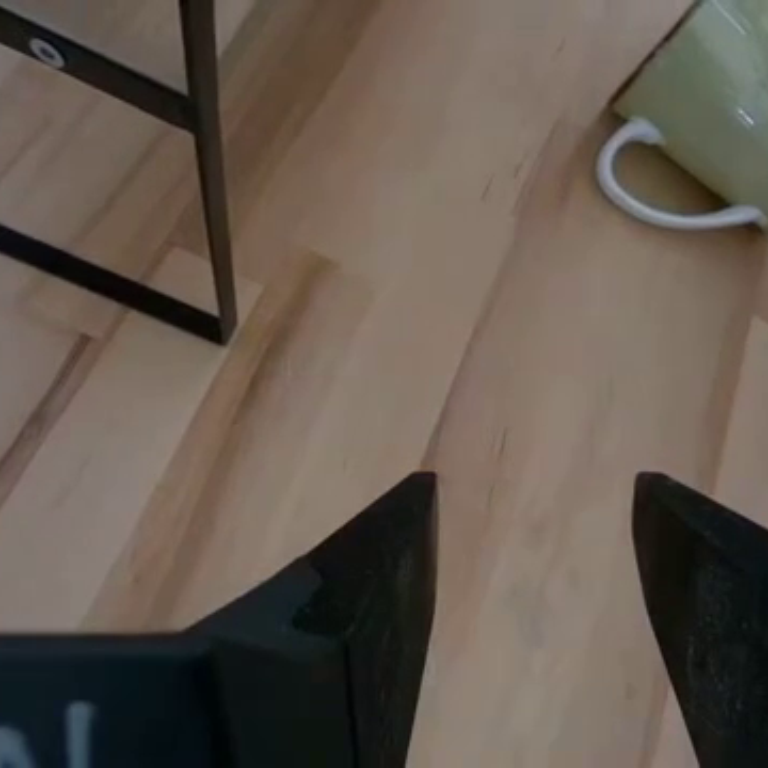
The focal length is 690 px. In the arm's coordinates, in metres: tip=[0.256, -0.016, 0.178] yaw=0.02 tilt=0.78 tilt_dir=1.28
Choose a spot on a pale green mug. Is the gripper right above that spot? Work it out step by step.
Pale green mug: at (743, 97)
Where the gripper would land: (372, 609)
Offset right in the image ≈ 0.148 m
Offset up in the image ≈ 0.228 m
Image right, in the arm's axes = (cos(yaw), sin(yaw)) = (cos(0.02), sin(0.02)) = (1.000, 0.020)
Image up, in the arm's axes = (-sin(yaw), cos(yaw)) = (-0.020, 1.000)
Move = offset right × image right + offset up × image up = 0.148 × (1.000, 0.020) + 0.228 × (-0.020, 1.000) = (0.143, 0.231) m
New position = tip + move = (0.256, -0.016) + (0.143, 0.231) = (0.399, 0.215) m
Length of the move = √(0.143² + 0.231²) = 0.272 m
Lined up (within 0.02 m)? 0.272 ≥ 0.02, so no
